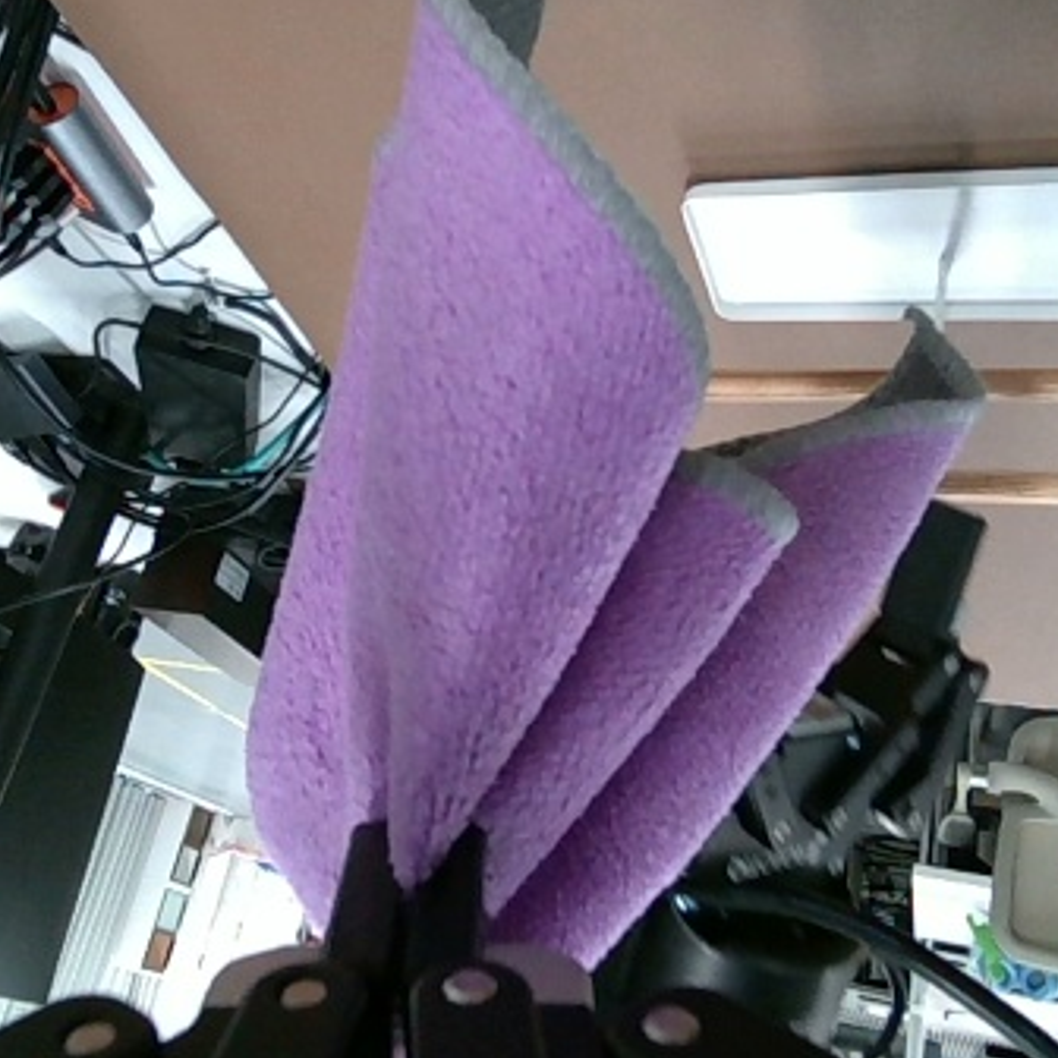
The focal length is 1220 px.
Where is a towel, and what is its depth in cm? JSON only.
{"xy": [552, 621], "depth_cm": 15.0}
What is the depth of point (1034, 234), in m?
0.551
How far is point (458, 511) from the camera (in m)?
0.150
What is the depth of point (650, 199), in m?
0.606
